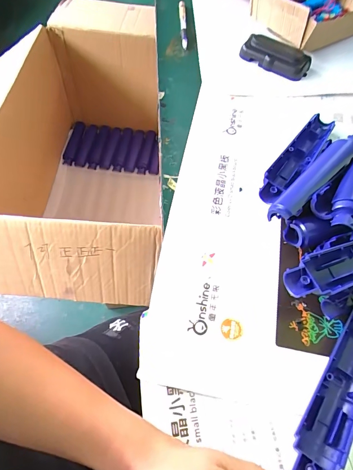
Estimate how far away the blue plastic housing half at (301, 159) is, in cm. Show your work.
Opposite edges: (333, 121), (264, 202)
Actual size ≈ 13.6 cm
Size in pixels = √((333 − 264)² + (202 − 121)²) = 106 px
Focal length ≈ 320 px
Distance from the camera = focal length × actual size ÷ size in pixels = 320 × 13.6 ÷ 106 = 41.1 cm
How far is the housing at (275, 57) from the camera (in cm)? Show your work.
Opposite edges: (243, 44), (308, 70)
Actual size ≈ 11.2 cm
Size in pixels = √((308 − 243)² + (70 − 44)²) = 70 px
Distance from the camera = focal length × actual size ÷ size in pixels = 320 × 11.2 ÷ 70 = 51.2 cm
